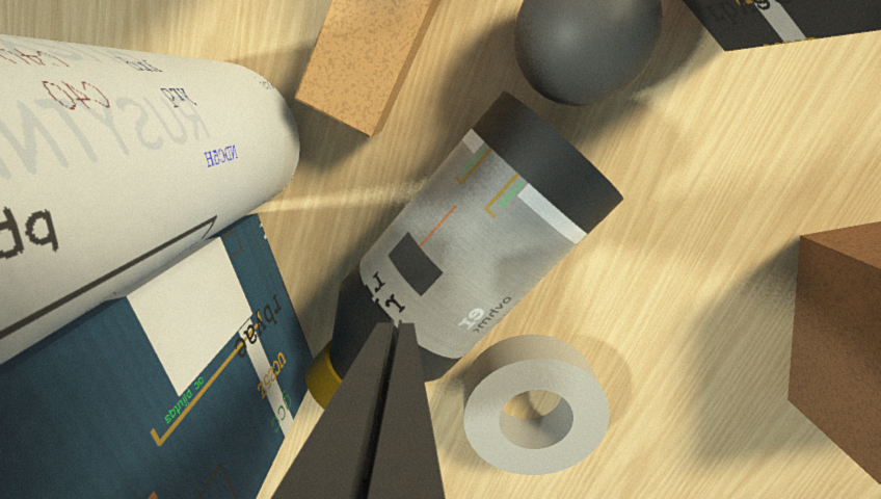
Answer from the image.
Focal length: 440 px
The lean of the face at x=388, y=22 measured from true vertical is 90°.
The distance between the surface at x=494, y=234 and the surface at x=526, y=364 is 8 cm.
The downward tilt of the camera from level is 70°.
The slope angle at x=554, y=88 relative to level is 64°.
